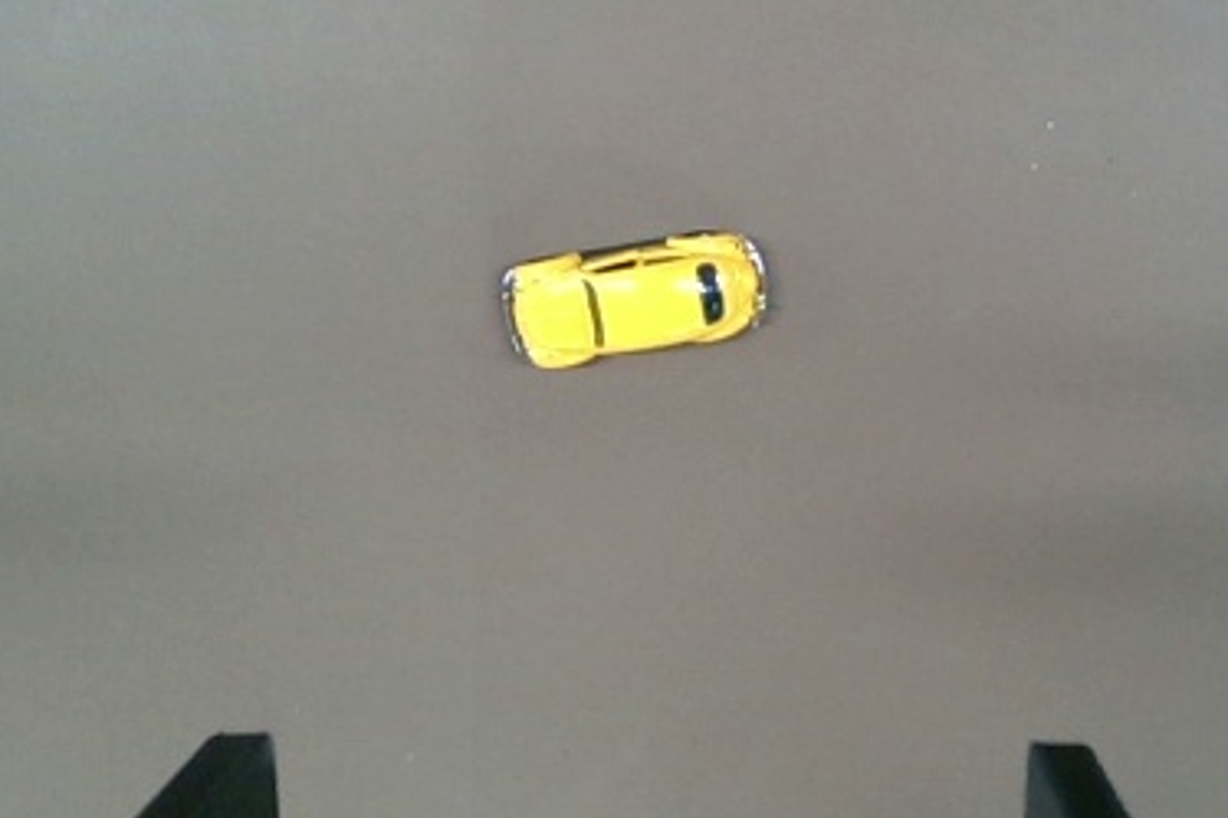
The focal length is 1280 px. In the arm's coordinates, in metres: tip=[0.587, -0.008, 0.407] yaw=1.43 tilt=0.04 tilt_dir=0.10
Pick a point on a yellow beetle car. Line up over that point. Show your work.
Yellow beetle car: pixel (691, 287)
Where the gripper would land: (703, 309)
Gap right in the image ≈ -0.004 m
Gap up in the image ≈ 0.009 m
Image right, in the arm's axes = (cos(yaw), sin(yaw)) = (cos(1.43), sin(1.43)) = (0.140, 0.990)
Image up, in the arm's axes = (-sin(yaw), cos(yaw)) = (-0.990, 0.140)
Move = gap right × image right + gap up × image up = -0.004 × (0.140, 0.990) + 0.009 × (-0.990, 0.140) = (-0.009, -0.003) m
Goal = tip + move = (0.587, -0.008) + (-0.009, -0.003) = (0.578, -0.011) m
Distance to move = √((-0.009)² + (-0.003)²) = 0.009 m
Lined up already (within 0.02 m)? 0.009 < 0.02, so yes
